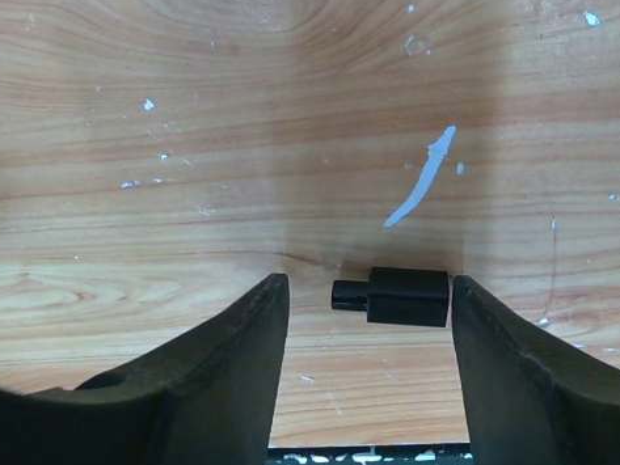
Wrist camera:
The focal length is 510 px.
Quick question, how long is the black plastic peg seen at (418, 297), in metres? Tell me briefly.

Somewhere around 0.034 m.

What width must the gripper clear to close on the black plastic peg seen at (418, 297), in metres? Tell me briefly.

0.016 m or so.

